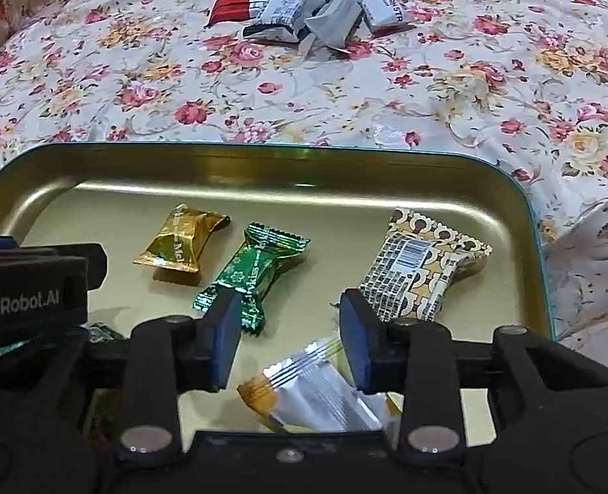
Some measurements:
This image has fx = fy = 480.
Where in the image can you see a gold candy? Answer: column 180, row 245
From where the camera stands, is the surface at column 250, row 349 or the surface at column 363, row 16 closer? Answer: surface at column 250, row 349
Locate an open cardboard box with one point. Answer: Not found
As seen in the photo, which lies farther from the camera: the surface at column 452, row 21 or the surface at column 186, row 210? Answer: surface at column 452, row 21
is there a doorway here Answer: No
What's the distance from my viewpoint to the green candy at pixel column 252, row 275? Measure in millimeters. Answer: 223
